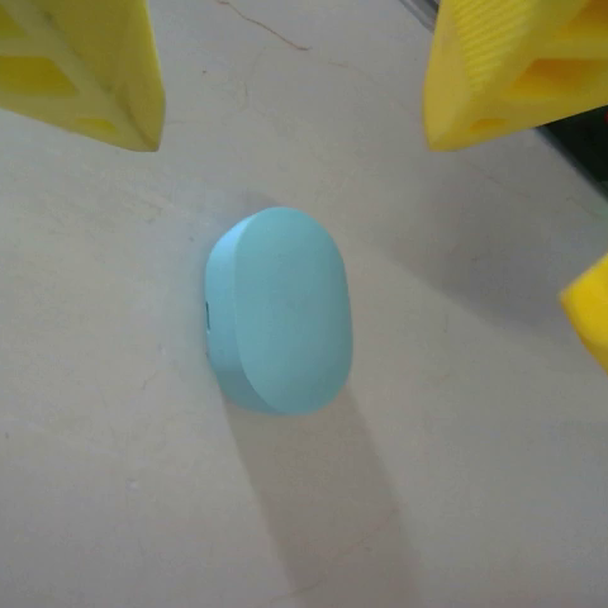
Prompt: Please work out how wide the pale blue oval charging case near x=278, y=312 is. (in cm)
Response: 4.4

